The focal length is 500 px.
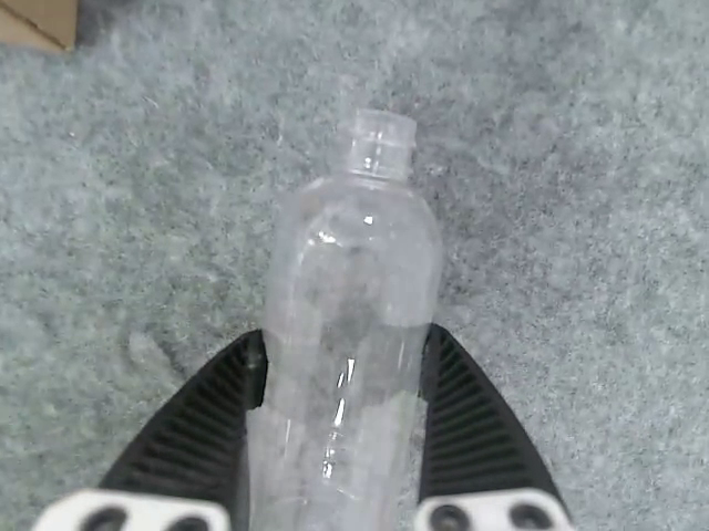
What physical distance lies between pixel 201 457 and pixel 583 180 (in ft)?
0.543

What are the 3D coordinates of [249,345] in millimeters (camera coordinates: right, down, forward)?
(-29, 20, 127)

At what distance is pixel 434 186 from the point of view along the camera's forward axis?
180 mm

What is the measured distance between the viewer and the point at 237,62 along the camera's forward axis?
6.29 inches

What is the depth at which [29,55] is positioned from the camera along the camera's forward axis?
149mm

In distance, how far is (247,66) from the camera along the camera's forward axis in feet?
0.526

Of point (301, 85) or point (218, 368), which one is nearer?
point (218, 368)

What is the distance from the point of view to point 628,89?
188mm

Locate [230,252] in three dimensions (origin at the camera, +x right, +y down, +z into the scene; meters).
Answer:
(-0.045, -0.005, 0.170)

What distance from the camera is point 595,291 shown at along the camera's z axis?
201mm

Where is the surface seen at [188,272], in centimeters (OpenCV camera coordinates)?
(-5.9, 0.2, 16.9)

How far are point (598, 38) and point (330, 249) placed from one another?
127 mm

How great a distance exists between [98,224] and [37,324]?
0.039m

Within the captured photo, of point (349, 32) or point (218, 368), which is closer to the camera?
point (218, 368)

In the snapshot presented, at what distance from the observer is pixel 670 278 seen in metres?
0.207

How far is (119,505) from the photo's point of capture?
75 mm

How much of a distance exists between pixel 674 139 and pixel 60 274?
0.228m

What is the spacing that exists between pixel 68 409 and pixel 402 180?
136 millimetres

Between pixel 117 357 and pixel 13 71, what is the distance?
3.72 inches

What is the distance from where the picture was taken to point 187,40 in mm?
156
